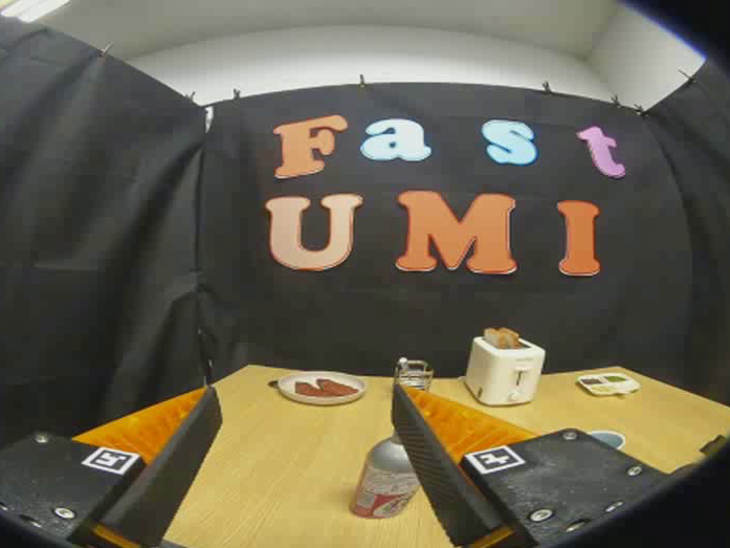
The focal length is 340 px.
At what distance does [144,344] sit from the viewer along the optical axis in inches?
33.31

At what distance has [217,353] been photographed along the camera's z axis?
39.03 inches

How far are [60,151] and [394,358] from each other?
111.0 cm

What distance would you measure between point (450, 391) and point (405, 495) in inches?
20.85

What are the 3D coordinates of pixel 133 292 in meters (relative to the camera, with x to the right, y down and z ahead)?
(-0.675, 0.066, 0.845)

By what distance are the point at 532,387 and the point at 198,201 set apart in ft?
3.72

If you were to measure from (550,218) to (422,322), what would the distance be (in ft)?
1.66

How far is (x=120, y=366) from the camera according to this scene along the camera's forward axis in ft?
2.61

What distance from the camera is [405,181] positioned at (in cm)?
94.6

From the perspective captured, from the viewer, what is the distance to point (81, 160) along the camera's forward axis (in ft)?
2.03

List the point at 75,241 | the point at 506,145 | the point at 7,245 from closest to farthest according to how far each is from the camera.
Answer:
the point at 7,245
the point at 75,241
the point at 506,145

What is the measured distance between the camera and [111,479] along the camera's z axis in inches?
2.03

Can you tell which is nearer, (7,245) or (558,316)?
(7,245)

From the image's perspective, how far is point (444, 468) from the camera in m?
0.08

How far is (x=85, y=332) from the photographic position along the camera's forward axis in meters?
0.67

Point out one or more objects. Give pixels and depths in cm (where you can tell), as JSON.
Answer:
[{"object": "table", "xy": [291, 469]}, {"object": "toaster", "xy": [505, 369]}, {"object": "bottle", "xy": [384, 481], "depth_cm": 28.4}]

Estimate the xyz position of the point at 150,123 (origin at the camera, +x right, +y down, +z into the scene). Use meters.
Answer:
(-0.645, -0.555, 0.821)

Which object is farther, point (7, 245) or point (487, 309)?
point (487, 309)
